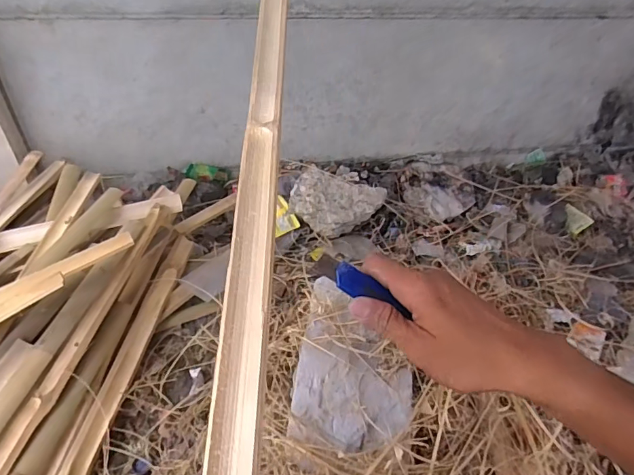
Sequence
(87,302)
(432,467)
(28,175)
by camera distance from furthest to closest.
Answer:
(28,175) → (87,302) → (432,467)

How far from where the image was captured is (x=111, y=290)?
80.6cm

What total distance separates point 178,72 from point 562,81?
0.996 metres

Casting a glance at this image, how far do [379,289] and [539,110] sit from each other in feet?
3.762

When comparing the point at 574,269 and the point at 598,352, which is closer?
the point at 598,352

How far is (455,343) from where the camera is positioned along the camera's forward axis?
1.013 ft

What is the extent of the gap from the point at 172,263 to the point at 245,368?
65.7cm

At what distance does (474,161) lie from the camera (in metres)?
1.336

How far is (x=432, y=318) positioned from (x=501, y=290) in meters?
0.766

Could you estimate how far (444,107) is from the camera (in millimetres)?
1213

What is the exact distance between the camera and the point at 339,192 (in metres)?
1.119

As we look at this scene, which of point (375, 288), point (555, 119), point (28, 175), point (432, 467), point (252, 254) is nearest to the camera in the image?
point (375, 288)

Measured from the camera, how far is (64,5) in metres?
0.893

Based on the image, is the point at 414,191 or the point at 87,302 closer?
the point at 87,302

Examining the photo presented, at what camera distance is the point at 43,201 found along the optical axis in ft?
3.397

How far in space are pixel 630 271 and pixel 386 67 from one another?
2.528 feet

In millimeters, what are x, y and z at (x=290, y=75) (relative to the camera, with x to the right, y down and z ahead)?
(-64, -384, 1066)

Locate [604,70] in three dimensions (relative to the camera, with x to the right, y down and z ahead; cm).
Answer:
(76.8, -44.7, 120.1)

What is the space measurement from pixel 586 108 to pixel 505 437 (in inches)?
39.75

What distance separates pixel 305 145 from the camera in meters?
1.198

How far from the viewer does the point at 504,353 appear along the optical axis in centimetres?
30.3

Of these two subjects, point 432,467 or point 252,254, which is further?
point 432,467

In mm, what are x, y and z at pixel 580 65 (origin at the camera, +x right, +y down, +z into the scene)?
(696, -455, 1189)
